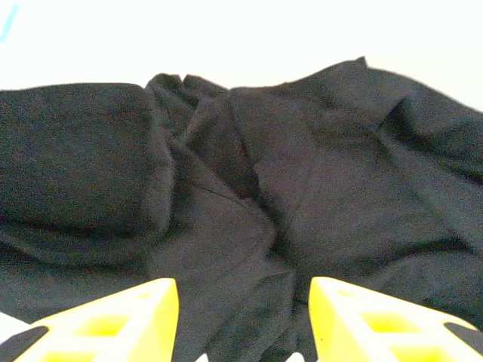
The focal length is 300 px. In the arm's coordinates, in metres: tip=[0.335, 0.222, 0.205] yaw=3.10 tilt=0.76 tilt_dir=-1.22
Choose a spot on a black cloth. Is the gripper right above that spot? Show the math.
Black cloth: pixel (341, 173)
Going straight down, the gripper lands at: (308, 268)
Error right in the picture ≈ 0.030 m
Error up in the picture ≈ 0.071 m
Picture right, in the arm's axes = (cos(yaw), sin(yaw)) = (cos(3.10), sin(3.10)) = (-0.999, 0.042)
Picture up, in the arm's axes = (-sin(yaw), cos(yaw)) = (-0.042, -0.999)
Move = error right · picture right + error up · picture up = 0.030 · (-0.999, 0.042) + 0.071 · (-0.042, -0.999) = (-0.033, -0.070) m
Goal = tip + move = (0.335, 0.222) + (-0.033, -0.070) = (0.302, 0.152) m
Length of the move = √((-0.033)² + (-0.070)²) = 0.077 m
Lined up (within 0.02 m)? 0.077 ≥ 0.02, so no
